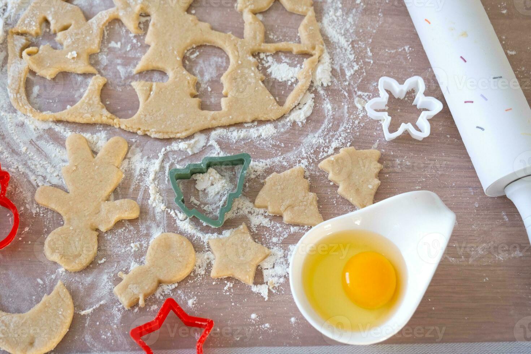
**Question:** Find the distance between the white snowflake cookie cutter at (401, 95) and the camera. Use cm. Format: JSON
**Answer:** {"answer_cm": 51.4}

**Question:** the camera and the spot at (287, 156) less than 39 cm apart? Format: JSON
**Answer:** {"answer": false}

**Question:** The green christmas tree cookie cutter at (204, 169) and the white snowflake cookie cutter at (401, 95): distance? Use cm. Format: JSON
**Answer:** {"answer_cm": 17.1}

